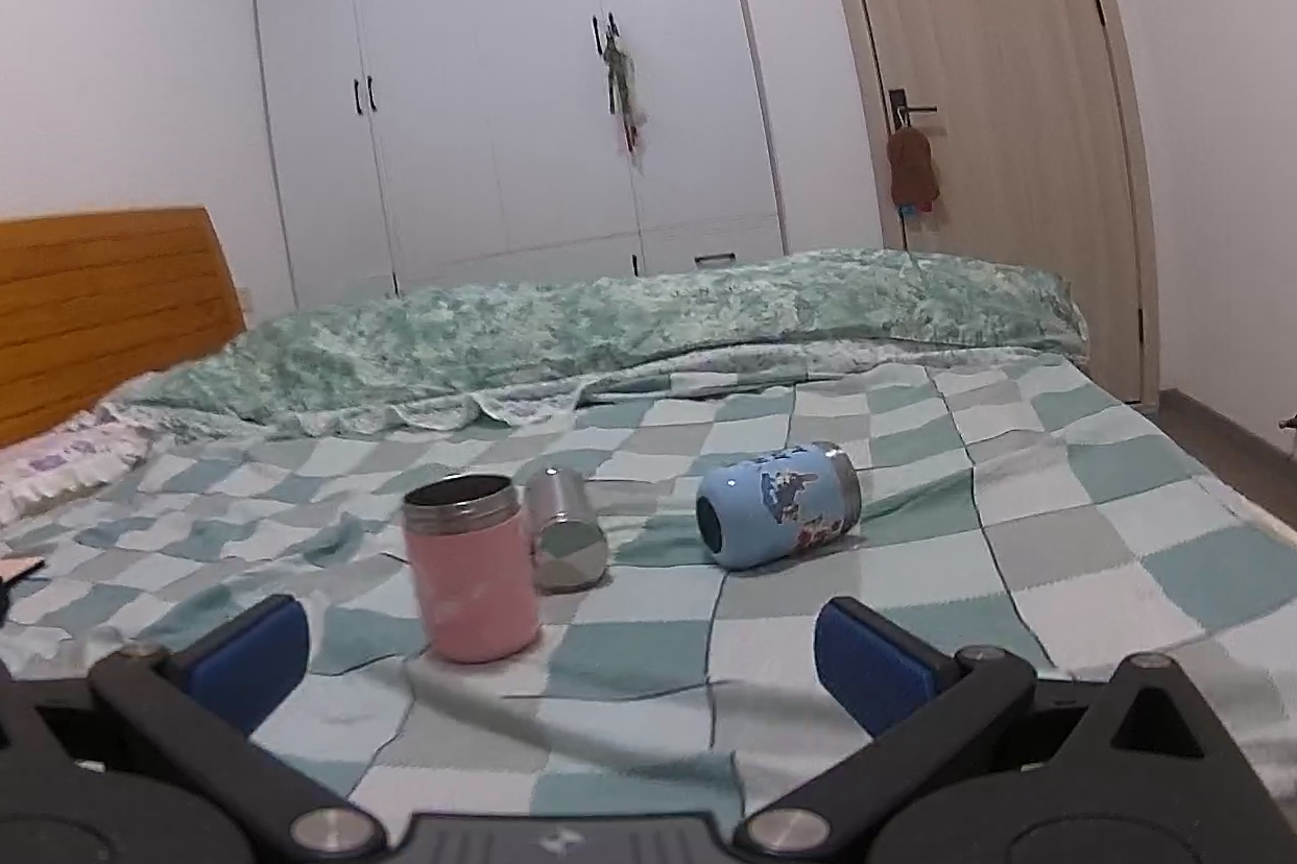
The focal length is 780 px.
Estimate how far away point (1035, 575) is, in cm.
43.6
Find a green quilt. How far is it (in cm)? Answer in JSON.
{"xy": [668, 325], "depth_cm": 118.7}
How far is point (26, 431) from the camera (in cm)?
144.0
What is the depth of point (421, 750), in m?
0.397
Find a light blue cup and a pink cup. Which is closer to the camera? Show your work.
Light blue cup: pixel (777, 507), depth ≈ 55.1 cm
Pink cup: pixel (472, 567), depth ≈ 47.7 cm
Compare the depths: 47.7 < 55.1
Answer: pink cup
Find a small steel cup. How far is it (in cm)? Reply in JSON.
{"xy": [566, 528], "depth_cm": 59.0}
